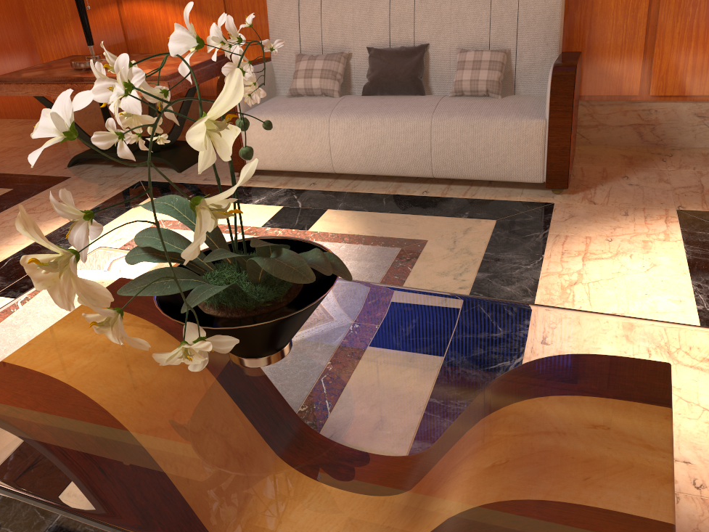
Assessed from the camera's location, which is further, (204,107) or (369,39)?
(204,107)

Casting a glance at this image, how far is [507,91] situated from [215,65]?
1.64m

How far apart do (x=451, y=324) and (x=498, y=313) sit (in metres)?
0.10

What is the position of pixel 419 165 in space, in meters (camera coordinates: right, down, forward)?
(0.32, -0.49, 3.15)

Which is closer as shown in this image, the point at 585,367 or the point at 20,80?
the point at 585,367

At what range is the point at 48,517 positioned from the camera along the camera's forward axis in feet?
5.11

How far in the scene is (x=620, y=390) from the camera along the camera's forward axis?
1051 millimetres

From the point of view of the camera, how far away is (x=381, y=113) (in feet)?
10.3

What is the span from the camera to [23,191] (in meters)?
3.69

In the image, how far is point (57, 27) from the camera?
4381mm

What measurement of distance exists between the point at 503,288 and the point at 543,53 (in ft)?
4.71

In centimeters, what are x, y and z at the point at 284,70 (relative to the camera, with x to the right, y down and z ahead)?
(-40, -111, 362)

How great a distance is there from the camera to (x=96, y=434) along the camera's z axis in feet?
3.49

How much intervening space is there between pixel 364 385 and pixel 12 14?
5.11 m

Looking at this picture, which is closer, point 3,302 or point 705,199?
point 3,302

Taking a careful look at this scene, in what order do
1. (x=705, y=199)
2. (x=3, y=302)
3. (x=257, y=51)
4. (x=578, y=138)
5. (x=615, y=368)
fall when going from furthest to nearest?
(x=257, y=51), (x=578, y=138), (x=705, y=199), (x=3, y=302), (x=615, y=368)

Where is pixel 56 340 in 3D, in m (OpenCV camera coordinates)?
(-0.61, 0.15, 1.33)

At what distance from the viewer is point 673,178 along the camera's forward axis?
3.06 meters

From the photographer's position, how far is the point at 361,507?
887 millimetres

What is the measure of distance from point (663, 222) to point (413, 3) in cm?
163

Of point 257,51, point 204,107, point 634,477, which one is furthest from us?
point 204,107

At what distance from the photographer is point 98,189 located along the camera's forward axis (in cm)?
362

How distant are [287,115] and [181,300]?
2278 millimetres
